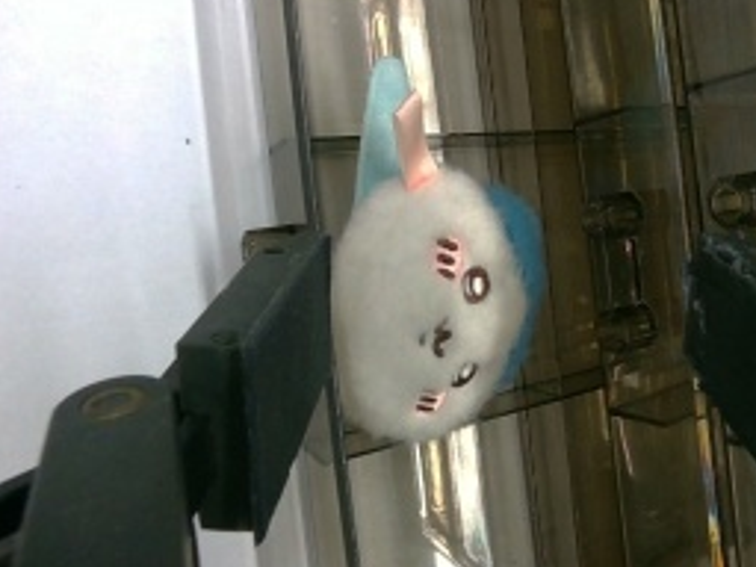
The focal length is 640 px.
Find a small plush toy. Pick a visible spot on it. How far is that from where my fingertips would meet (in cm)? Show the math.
Where the fingertips would meet: pixel (507, 275), depth: about 11.2 cm
Small plush toy: pixel (438, 264), depth: about 13.2 cm
Forward = object depth - fingertip depth = 13.2 - 11.2 = 2.0 cm
Right of the fingertips: about -1.2 cm
Down from the fingertips: about -0.1 cm
Total distance = sqrt(forward^2 + right^2 + down^2) = sqrt(2.0^2 + (-1.2)^2 + (-0.1)^2) = 2.3 cm
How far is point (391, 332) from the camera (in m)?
0.131
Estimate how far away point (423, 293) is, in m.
0.131
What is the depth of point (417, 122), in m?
0.133
